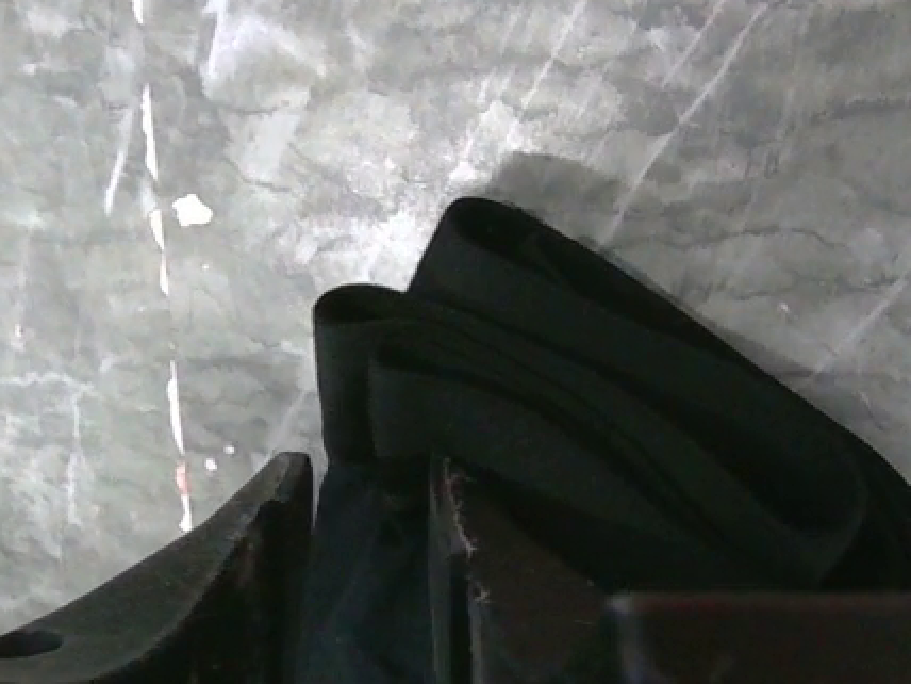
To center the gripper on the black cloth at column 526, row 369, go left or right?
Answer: Easy: right.
